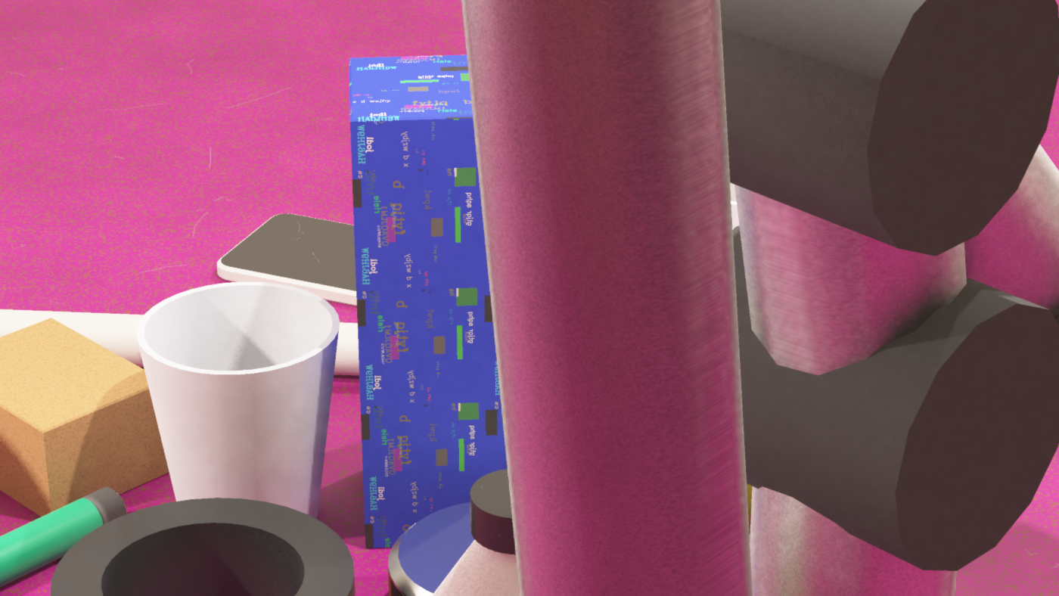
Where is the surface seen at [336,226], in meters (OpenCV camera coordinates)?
(-0.101, -0.037, 1.314)

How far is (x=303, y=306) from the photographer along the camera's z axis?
1.062 metres

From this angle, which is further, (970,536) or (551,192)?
(970,536)

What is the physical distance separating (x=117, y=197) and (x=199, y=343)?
31.9 cm

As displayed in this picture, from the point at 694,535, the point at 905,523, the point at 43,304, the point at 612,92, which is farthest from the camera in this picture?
the point at 43,304

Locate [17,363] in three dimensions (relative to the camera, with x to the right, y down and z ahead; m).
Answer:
(-0.224, 0.029, 1.099)

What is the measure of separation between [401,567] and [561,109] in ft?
1.665

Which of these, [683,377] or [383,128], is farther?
[383,128]

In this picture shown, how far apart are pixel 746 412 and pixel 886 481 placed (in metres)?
0.055

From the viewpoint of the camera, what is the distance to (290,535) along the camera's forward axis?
96.9cm

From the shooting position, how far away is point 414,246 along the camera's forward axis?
98.7cm

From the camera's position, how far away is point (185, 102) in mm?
1489

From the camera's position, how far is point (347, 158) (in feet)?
4.641

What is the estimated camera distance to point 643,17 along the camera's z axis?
0.482 meters

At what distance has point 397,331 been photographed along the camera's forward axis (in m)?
1.004

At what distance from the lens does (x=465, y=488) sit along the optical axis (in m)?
1.039

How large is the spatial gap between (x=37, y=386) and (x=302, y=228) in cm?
26.1
